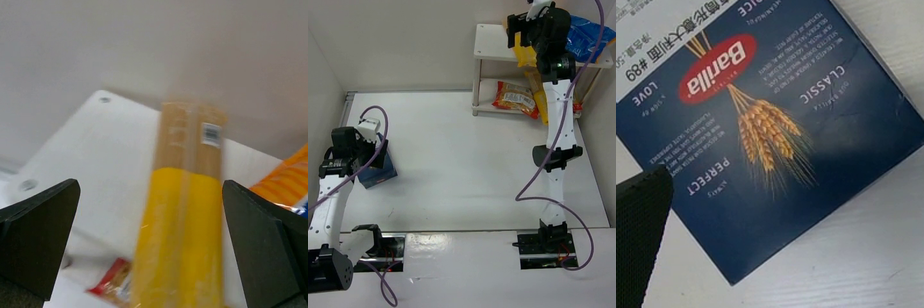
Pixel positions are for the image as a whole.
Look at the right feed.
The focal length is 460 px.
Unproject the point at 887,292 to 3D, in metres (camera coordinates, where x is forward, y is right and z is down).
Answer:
(0.313, 0.081, 0.095)

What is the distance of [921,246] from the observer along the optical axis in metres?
0.30

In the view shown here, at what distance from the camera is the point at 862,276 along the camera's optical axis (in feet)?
1.03

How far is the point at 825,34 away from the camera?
23.0 centimetres

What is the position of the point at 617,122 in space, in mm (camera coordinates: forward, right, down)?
(261, -83, -18)

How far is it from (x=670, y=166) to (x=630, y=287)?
0.13 m

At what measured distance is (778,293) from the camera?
13.06 inches

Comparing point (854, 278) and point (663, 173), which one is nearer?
point (663, 173)

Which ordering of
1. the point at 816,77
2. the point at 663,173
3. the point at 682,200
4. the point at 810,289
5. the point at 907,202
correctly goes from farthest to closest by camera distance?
the point at 810,289
the point at 907,202
the point at 682,200
the point at 816,77
the point at 663,173

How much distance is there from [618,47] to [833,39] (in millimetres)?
118

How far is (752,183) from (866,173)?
6.0cm

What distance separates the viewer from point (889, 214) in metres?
0.31

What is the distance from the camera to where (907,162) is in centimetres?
29.9

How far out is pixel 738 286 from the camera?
0.34m

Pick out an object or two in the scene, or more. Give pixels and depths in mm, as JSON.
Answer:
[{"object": "dark-blue pasta box", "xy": [732, 71], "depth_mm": 242}]

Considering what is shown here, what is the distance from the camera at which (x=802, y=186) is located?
0.790 feet

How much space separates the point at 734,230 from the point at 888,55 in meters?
0.15

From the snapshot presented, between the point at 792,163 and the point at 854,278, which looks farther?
the point at 854,278
